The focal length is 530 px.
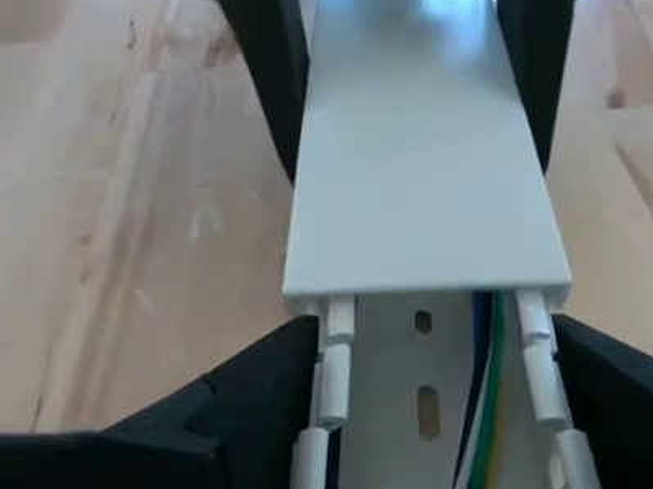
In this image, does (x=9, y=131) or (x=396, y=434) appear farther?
(x=9, y=131)

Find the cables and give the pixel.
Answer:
[480,391]

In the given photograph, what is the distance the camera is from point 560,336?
0.091 metres

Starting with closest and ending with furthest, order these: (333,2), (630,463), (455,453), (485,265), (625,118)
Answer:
(630,463) → (485,265) → (455,453) → (333,2) → (625,118)

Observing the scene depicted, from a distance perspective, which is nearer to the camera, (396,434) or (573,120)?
(396,434)

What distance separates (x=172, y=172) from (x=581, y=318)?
0.461 ft

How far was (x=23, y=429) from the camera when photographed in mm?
138

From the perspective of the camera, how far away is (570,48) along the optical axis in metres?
0.215

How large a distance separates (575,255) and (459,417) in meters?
0.062

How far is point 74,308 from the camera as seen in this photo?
0.523ft

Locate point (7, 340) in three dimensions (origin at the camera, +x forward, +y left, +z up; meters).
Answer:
(0.155, 0.087, -0.027)

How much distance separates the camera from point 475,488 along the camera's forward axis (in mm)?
113

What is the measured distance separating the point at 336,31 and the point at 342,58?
1.2 centimetres

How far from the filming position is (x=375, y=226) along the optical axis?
99mm

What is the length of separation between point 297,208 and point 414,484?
68 mm

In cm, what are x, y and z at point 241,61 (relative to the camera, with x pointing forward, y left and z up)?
(22.9, 3.5, 7.8)

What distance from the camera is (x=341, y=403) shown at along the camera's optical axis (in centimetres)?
8.4

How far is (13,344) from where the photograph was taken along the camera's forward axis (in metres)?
0.154
